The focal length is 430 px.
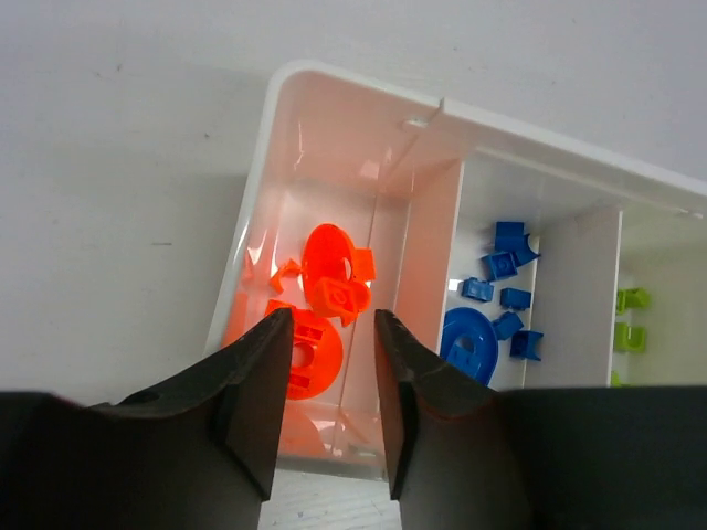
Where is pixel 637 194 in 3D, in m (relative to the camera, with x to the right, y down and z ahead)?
(0.132, -0.036, 0.201)

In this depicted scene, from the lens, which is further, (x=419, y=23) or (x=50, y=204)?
(x=419, y=23)

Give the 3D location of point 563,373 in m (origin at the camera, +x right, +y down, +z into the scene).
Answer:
(0.109, 0.054, 0.224)

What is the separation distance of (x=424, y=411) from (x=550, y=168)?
0.165 m

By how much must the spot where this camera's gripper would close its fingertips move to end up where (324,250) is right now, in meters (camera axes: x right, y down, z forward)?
(-0.010, -0.027, 0.069)

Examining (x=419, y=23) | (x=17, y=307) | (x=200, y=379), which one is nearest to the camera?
(x=200, y=379)

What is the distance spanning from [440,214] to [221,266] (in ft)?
0.384

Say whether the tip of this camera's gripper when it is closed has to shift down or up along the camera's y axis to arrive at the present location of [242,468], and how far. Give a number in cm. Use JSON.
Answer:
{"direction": "down", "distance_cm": 2.3}

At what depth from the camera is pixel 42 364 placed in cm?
20.4

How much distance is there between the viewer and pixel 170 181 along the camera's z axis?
0.231 metres

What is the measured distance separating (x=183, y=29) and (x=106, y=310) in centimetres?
16.3

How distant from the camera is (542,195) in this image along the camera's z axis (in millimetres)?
218

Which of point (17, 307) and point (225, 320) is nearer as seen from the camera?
point (225, 320)

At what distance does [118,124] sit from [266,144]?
12.8 cm

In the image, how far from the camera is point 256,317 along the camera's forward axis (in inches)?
8.62

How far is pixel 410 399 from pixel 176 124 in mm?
219

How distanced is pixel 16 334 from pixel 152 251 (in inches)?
2.84

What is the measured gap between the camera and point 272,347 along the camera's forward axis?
0.114 m

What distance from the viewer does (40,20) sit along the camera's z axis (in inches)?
8.92

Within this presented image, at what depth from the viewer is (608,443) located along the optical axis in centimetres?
3.1

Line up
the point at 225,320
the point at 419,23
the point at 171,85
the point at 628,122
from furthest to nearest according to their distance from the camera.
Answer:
the point at 628,122 → the point at 419,23 → the point at 171,85 → the point at 225,320

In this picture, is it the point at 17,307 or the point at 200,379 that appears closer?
the point at 200,379

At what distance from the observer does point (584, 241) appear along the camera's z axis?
22.8 cm

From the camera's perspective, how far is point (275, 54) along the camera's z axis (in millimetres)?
255

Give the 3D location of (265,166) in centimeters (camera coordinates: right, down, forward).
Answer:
(-3.2, -3.7, 15.4)

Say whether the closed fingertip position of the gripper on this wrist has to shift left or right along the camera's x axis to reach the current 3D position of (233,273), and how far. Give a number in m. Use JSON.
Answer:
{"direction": "left", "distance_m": 0.034}

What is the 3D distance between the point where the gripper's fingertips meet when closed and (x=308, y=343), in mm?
79
